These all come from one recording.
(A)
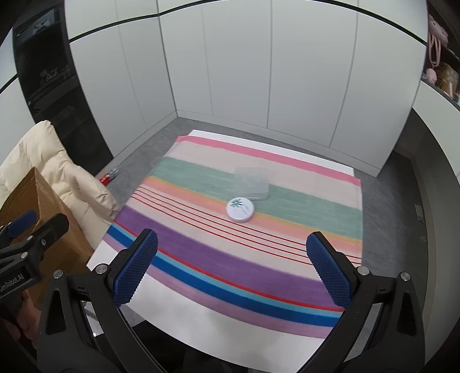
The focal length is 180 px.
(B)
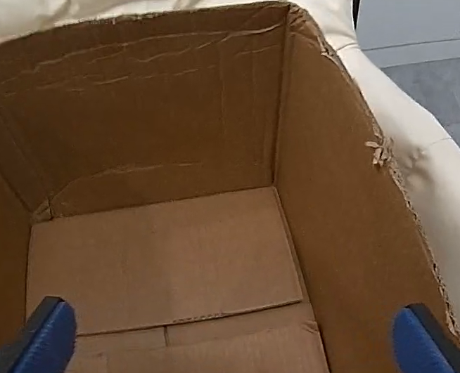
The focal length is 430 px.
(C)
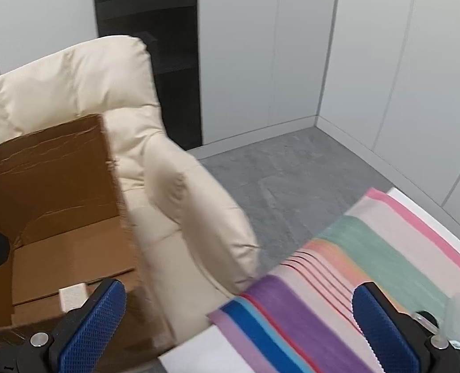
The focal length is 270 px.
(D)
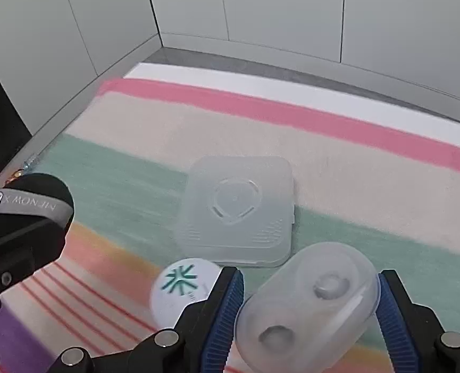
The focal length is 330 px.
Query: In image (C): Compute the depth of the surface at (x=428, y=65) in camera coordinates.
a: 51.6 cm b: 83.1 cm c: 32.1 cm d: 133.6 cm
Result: b: 83.1 cm
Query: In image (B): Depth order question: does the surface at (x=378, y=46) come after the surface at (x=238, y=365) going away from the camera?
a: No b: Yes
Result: b: Yes
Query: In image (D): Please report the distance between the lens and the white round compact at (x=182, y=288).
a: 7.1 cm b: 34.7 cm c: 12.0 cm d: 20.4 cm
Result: d: 20.4 cm
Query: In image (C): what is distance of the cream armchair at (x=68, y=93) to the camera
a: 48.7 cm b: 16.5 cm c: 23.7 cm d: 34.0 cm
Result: a: 48.7 cm
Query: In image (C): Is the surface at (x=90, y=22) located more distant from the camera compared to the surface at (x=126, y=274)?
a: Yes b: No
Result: a: Yes
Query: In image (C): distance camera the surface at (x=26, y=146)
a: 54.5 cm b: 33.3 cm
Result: b: 33.3 cm
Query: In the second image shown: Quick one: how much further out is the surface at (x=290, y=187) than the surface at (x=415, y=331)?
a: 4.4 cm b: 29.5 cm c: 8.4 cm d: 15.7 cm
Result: b: 29.5 cm
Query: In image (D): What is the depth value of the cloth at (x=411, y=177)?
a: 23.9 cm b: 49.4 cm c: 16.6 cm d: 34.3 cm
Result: a: 23.9 cm
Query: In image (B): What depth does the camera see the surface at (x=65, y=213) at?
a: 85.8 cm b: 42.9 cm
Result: b: 42.9 cm
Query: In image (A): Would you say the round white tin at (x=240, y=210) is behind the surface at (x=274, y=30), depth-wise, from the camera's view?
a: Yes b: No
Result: b: No
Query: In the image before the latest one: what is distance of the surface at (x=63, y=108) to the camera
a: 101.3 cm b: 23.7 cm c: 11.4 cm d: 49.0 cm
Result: d: 49.0 cm
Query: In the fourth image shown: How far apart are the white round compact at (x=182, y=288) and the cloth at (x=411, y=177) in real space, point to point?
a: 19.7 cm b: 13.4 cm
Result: a: 19.7 cm
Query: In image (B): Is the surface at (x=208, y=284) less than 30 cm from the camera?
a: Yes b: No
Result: b: No
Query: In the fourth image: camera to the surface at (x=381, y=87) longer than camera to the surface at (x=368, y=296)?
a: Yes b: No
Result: a: Yes
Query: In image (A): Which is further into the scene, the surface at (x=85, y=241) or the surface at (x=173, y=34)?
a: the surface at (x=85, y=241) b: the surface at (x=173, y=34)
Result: b: the surface at (x=173, y=34)
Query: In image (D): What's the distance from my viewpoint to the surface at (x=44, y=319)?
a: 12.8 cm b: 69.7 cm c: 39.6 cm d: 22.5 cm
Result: d: 22.5 cm
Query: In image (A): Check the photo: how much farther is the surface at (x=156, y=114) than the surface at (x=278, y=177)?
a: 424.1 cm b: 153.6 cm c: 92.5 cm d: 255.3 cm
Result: c: 92.5 cm
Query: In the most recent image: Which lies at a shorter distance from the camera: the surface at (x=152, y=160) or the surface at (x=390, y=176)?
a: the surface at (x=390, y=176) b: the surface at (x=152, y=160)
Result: a: the surface at (x=390, y=176)
